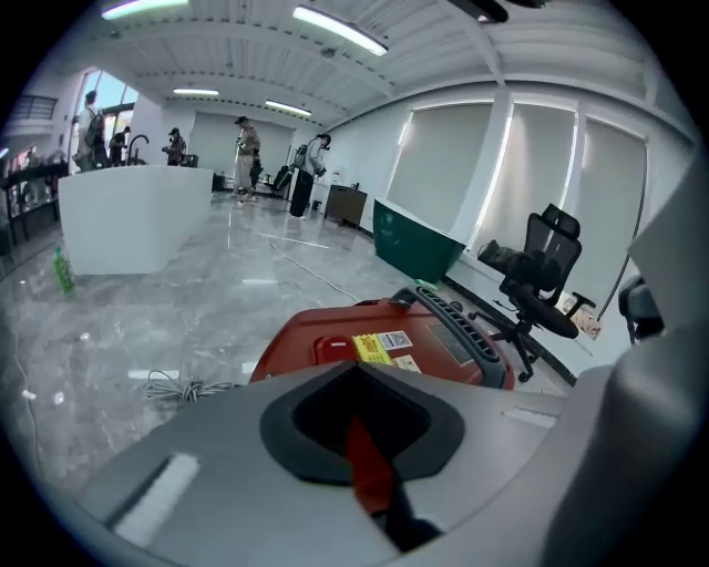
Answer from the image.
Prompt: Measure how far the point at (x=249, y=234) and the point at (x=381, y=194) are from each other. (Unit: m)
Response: 2.450 m

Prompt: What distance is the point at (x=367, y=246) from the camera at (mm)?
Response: 2301 mm

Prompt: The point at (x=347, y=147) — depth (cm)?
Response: 355.4 cm

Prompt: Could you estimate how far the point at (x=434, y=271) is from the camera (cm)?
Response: 156.6 cm

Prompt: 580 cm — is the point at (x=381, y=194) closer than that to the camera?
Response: yes

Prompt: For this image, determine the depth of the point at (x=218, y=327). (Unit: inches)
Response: 20.6 in

